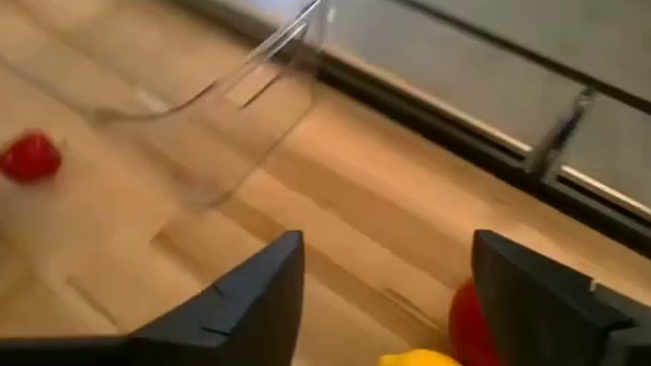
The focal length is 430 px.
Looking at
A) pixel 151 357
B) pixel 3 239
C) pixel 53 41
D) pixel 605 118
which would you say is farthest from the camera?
pixel 605 118

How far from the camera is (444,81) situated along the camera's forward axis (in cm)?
138.7

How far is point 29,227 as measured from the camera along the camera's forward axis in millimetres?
293

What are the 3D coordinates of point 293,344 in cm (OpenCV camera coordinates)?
(-0.7, 3.5, 9.3)

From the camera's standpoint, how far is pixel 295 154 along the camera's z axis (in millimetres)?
326

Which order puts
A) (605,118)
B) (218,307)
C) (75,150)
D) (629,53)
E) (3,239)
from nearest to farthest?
(218,307), (3,239), (75,150), (605,118), (629,53)

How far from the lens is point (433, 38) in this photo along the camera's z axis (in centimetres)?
151.6

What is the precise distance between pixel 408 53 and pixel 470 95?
10.72 inches

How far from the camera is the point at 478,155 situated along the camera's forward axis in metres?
0.319

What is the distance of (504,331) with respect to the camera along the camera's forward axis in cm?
8.6

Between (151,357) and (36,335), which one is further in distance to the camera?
(36,335)

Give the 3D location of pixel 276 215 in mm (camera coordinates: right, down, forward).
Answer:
(-33, 22, 298)

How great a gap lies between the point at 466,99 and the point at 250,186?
1180mm

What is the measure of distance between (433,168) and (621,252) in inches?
5.55

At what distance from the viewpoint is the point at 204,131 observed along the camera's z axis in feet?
1.104

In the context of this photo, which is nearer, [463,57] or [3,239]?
[3,239]

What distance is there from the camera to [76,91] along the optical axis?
0.359 meters

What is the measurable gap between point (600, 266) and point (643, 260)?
0.033m

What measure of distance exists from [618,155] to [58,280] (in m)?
1.453

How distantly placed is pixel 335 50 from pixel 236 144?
122 mm

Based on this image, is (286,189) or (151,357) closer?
(151,357)

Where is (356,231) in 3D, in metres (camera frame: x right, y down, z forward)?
(0.022, 0.033, 0.291)

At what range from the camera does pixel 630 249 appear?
0.917 feet
